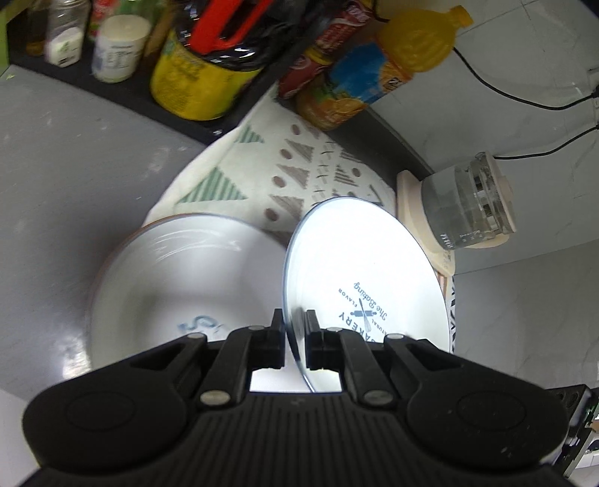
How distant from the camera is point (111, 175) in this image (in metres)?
0.206

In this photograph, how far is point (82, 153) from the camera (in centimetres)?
19.0

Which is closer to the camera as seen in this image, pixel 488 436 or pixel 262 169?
pixel 488 436

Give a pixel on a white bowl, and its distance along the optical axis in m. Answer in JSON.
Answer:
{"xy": [180, 285], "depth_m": 0.215}

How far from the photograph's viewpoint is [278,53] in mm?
197

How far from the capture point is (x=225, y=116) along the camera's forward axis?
0.866 feet

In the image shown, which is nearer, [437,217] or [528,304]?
[437,217]

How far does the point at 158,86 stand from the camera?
0.206 meters

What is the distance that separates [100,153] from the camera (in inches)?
7.94

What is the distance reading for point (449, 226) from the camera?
41.0 centimetres

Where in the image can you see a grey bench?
[56, 180]

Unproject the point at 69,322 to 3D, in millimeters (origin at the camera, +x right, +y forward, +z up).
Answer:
(-182, 162, -59)

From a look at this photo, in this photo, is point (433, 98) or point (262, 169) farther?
point (433, 98)

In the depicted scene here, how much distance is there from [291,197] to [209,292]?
0.502 feet

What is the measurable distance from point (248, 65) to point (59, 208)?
20.3 cm

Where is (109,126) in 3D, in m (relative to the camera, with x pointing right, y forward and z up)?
(-0.185, 0.209, 0.121)

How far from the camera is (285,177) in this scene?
328 mm

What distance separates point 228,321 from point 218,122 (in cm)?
19.6

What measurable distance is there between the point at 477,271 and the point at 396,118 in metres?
0.894
